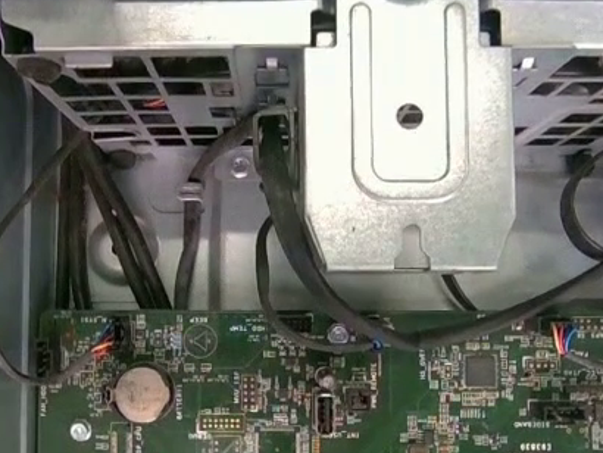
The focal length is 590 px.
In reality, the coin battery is 22 mm wide.
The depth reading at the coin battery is 207 mm.
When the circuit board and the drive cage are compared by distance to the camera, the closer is the drive cage.
